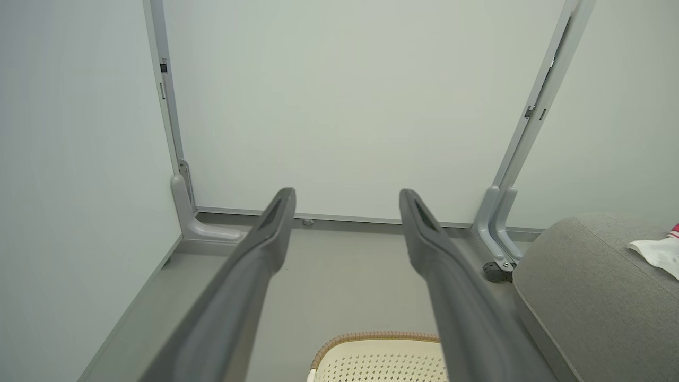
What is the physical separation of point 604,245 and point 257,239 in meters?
0.642

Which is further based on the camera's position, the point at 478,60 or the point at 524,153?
the point at 524,153

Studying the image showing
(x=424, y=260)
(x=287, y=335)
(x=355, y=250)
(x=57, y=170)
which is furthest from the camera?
(x=355, y=250)

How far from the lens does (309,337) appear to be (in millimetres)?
578

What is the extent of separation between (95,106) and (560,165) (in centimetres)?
116.5

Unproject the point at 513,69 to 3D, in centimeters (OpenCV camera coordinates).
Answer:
(45.6, -30.2, 67.1)

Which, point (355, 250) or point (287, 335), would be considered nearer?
point (287, 335)

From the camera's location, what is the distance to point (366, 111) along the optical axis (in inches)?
27.51

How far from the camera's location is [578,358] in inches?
17.31

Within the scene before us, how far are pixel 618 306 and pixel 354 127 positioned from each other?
632mm

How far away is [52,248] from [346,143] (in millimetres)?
612

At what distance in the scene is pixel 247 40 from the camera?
600 mm

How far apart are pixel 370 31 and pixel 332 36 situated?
0.090 m

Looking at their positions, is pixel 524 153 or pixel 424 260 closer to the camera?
pixel 424 260

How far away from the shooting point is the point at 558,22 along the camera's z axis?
623 mm

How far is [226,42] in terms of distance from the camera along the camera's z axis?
599mm

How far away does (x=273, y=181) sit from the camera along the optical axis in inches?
30.79

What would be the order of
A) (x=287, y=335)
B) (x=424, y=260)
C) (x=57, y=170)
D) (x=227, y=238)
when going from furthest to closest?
1. (x=227, y=238)
2. (x=287, y=335)
3. (x=57, y=170)
4. (x=424, y=260)

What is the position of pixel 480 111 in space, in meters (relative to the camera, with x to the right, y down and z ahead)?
(0.393, -0.201, 0.719)

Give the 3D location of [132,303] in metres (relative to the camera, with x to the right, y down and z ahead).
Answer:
(-0.419, 0.243, 0.508)

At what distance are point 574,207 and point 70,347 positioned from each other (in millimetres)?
1349

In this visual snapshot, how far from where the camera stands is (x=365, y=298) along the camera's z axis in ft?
2.231

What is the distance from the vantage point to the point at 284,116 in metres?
0.692
